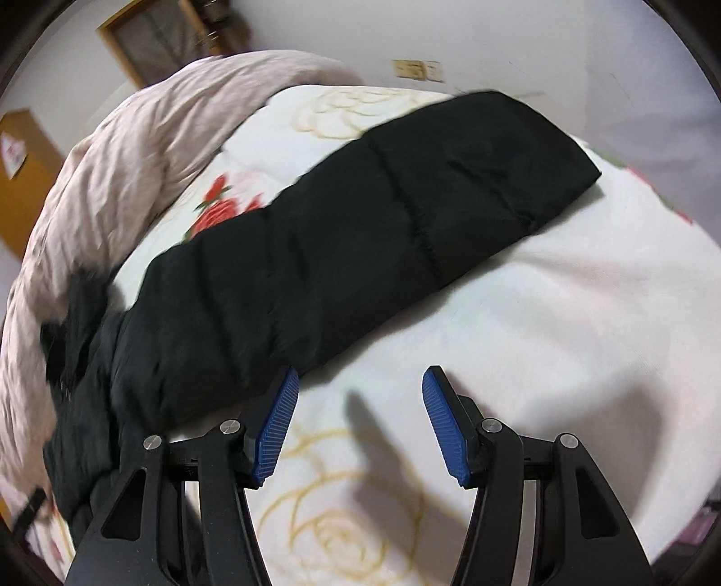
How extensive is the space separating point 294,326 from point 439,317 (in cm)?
7.9

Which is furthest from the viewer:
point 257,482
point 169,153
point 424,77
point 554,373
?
point 424,77

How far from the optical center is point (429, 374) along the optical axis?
0.110m

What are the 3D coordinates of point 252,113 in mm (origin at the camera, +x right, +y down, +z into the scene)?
(-187, -330, 378)

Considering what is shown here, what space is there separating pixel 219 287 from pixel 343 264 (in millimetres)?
91

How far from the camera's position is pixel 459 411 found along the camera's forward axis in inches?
3.24

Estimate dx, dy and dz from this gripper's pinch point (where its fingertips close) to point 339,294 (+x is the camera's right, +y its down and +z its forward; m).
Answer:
(-0.011, -0.040, 0.015)

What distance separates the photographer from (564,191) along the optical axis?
117 millimetres

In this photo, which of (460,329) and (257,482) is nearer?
(257,482)

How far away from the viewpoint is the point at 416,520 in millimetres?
104

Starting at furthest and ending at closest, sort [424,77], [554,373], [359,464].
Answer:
1. [424,77]
2. [359,464]
3. [554,373]

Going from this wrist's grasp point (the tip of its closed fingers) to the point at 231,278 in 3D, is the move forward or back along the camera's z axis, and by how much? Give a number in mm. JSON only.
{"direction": "forward", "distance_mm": 43}

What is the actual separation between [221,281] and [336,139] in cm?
16.0

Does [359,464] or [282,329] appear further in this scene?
[282,329]

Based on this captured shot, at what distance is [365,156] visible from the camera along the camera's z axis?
14.7cm

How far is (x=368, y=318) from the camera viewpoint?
142mm

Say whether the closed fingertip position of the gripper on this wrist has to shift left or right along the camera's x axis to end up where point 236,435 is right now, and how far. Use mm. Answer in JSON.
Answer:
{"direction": "left", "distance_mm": 37}

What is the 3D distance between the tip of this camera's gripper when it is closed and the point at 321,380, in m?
0.036

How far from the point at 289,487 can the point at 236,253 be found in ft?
0.520

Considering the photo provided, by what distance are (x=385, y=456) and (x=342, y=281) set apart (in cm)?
9.4

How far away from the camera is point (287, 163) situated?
249mm

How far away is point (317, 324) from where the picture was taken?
5.84 inches

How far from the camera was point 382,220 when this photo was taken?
0.136 m

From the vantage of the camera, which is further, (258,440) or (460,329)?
(460,329)

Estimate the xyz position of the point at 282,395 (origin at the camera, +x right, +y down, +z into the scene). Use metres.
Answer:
(-0.028, 0.034, 0.095)

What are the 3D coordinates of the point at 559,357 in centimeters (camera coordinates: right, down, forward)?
(9.4, 2.6, 10.3)
